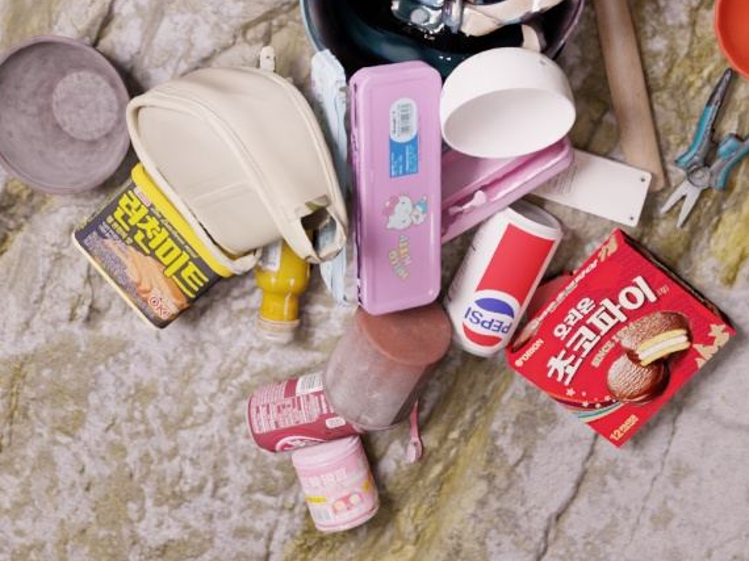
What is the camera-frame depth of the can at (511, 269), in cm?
107.9
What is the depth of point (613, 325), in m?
1.060
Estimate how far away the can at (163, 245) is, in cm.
112.0
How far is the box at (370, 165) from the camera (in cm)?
100.3
